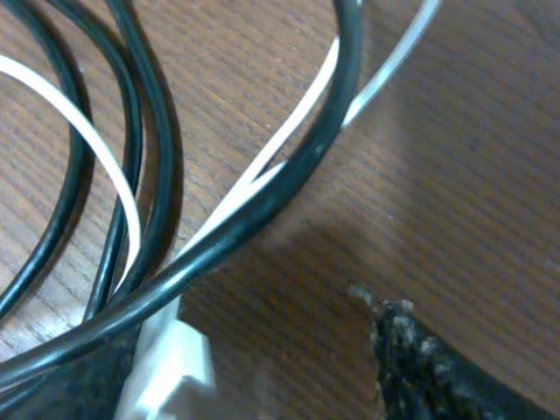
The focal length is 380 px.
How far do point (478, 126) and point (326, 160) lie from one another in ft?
0.14

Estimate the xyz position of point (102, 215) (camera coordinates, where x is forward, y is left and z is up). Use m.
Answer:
(0.107, 0.051, -0.002)

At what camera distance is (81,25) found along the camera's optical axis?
11.2 cm

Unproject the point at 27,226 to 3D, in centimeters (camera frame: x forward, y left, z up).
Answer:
(10.7, 7.4, -0.5)

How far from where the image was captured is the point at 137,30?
0.11 meters

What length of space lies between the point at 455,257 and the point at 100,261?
9.7cm

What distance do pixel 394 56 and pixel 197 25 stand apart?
6.0 cm

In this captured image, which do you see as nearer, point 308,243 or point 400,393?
point 400,393

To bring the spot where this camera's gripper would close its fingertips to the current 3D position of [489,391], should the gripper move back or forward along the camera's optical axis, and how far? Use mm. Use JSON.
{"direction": "back", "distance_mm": 35}

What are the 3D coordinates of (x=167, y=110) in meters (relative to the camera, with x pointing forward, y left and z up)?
(0.109, 0.033, 0.029)

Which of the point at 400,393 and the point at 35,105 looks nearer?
the point at 400,393

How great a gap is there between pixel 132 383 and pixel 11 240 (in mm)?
67

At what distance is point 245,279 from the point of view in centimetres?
10.4

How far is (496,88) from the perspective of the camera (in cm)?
11.0

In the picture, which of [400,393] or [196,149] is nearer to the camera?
[400,393]

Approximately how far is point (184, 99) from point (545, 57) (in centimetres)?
10.5

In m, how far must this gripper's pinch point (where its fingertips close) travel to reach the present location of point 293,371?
0.01

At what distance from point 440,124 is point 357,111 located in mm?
24

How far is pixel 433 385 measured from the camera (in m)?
0.06

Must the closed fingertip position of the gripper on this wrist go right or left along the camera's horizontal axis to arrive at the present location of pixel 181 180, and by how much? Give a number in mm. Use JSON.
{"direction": "left", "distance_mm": 24}

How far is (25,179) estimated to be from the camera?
10.8cm

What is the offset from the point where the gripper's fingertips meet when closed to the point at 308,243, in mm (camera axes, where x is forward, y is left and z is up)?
(10, -12, 25)

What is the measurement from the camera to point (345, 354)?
10.2 cm

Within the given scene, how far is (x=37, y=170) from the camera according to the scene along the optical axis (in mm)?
109

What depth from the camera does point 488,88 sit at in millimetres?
110
